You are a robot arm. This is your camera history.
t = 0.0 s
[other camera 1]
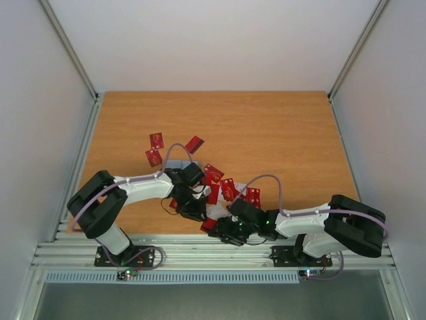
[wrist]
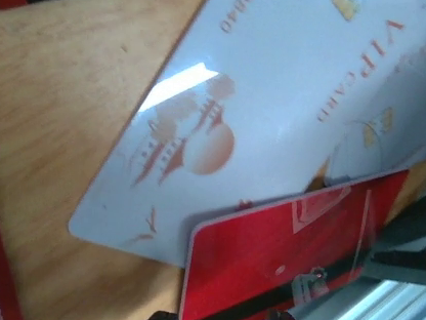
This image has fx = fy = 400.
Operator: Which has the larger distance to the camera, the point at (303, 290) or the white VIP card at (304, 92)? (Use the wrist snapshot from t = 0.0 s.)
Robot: The point at (303, 290).
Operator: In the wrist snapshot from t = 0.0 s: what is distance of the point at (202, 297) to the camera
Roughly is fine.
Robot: 11 cm.
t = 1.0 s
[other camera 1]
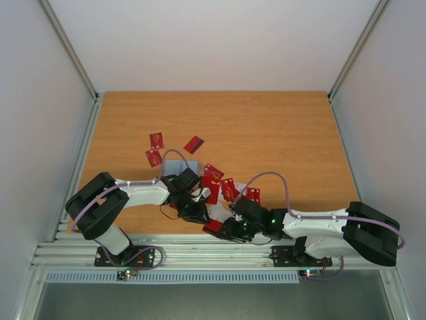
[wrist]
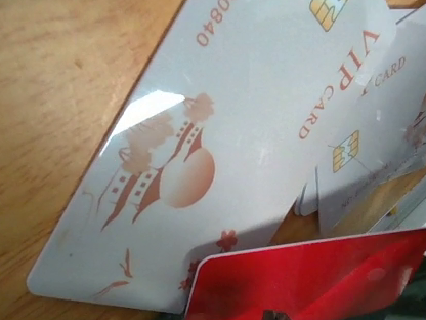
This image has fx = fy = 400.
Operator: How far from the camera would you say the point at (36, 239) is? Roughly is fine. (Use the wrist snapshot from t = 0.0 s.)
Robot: 8 cm.
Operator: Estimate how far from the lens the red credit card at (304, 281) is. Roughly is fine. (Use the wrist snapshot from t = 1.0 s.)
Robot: 10 cm.
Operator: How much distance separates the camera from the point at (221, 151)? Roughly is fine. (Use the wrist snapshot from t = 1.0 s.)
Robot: 8 cm.
